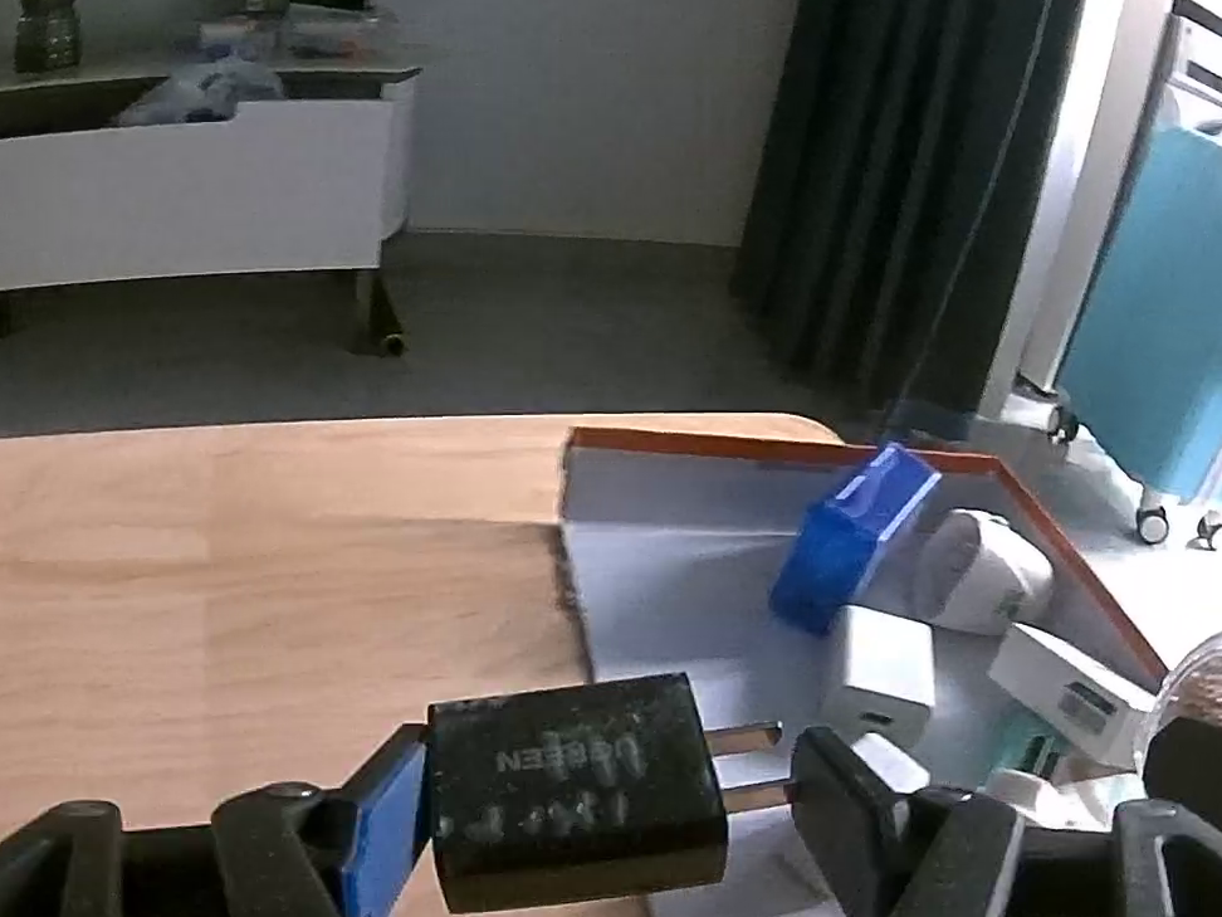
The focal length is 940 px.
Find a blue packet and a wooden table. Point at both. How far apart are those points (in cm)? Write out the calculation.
Blue packet: pixel (858, 537), depth ≈ 36.3 cm
Wooden table: pixel (120, 605), depth ≈ 34.0 cm
Difference across the image ≈ 29.6 cm
Depth difference = 36.3 - 34.0 = 2.3 cm
Total distance = √(difference across the image² + depth difference²) = √(29.6² + 2.3²) = 29.7 cm
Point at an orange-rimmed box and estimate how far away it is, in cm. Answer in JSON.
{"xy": [824, 455], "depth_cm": 43.9}
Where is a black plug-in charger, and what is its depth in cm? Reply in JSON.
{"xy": [576, 793], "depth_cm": 13.1}
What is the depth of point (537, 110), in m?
1.51
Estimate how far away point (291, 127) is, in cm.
100.7
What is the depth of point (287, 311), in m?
1.41
